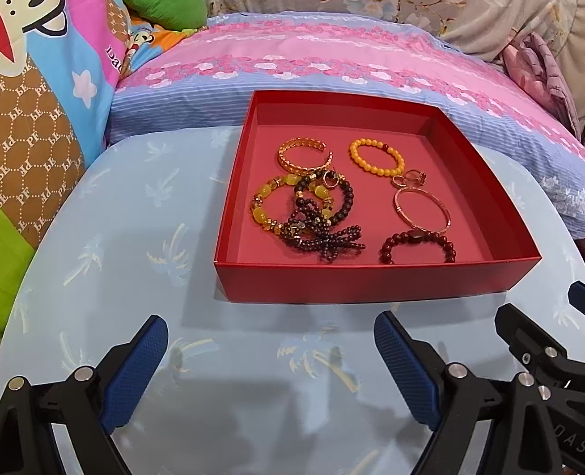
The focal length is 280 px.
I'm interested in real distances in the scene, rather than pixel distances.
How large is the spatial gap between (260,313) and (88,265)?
158mm

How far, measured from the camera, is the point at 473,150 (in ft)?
0.78

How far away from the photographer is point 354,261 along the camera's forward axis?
0.20 meters

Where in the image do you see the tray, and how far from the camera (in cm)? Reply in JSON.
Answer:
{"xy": [376, 287], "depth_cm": 16.2}

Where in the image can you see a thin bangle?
(422,210)

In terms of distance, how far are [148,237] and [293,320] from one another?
140mm

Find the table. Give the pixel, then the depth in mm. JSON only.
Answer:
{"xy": [126, 232], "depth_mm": 214}

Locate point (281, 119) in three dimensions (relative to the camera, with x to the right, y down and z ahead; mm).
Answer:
(-11, -145, 319)

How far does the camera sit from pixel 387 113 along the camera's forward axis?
0.31 metres

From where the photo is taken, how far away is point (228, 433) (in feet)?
0.42

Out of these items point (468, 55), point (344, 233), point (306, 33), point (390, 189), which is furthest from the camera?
point (468, 55)

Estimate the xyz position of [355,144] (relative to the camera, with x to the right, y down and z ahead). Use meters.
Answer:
(0.073, -0.105, 0.295)

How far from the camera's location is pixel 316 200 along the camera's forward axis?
244 mm

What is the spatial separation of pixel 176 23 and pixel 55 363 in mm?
843

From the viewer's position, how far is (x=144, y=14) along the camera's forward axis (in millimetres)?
487

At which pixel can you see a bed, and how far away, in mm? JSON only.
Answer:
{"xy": [358, 63], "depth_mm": 432}

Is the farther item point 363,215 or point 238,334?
point 363,215

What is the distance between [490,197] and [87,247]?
15.10 inches

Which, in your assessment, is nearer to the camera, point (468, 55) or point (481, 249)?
point (481, 249)

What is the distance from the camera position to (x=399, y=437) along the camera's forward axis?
12.6cm

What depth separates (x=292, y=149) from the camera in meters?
0.29

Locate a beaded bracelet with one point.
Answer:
[376, 157]

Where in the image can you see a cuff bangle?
(304, 156)
